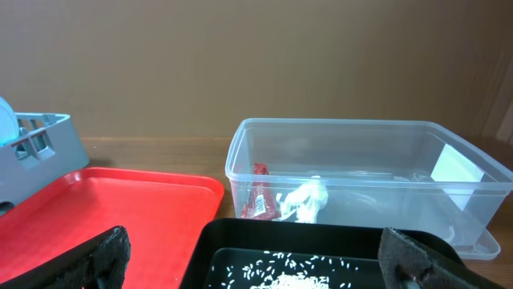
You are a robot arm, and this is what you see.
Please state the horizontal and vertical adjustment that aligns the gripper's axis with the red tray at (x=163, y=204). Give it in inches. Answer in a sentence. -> It's 5.6 in left and 7.2 in down in the gripper's frame.
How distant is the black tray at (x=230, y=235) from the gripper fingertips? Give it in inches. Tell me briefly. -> Looks like 9.6 in.
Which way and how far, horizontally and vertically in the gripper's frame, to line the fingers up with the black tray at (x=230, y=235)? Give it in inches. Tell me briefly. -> Move the gripper 1.2 in left and 6.5 in down.
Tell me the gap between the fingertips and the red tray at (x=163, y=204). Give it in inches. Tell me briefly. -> The red tray at (x=163, y=204) is 13.6 in away.
